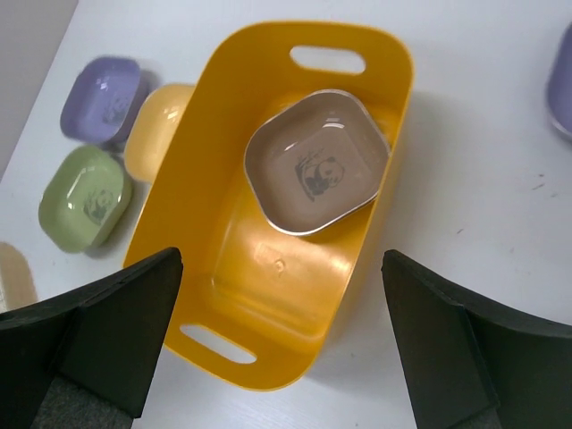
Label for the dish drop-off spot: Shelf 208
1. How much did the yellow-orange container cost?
The photo doesn't show what the container cost, so I can't tell.
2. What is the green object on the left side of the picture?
It is a small green plate or shallow dish with rounded corners.
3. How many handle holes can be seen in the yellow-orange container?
Two handle holes.
4. Calculate the distance from the lavender plate at (100, 96) to the desk at (474, 179). In cm, please.
57
5. I'd like to know which is nearer the camera: the desk at (474, 179) or the spot at (55, 211).
desk at (474, 179)
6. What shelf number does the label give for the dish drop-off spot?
The label gives shelf 208 for the dish drop-off spot.
